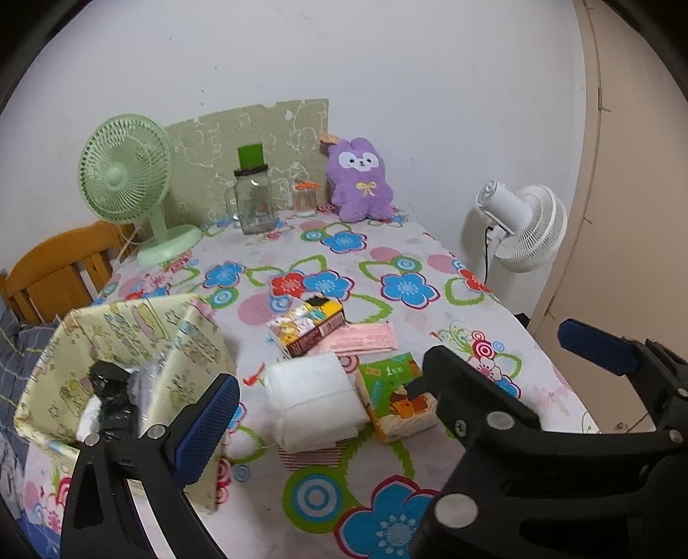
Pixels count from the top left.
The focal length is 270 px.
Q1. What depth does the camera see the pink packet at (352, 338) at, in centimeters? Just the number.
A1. 27.2

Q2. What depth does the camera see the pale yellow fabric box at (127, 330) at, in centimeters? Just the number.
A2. 19.2

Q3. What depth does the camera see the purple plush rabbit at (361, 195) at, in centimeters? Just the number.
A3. 52.1

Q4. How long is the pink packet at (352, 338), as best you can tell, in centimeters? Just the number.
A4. 8.1

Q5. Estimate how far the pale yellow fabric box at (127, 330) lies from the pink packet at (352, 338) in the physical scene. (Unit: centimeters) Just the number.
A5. 23.4

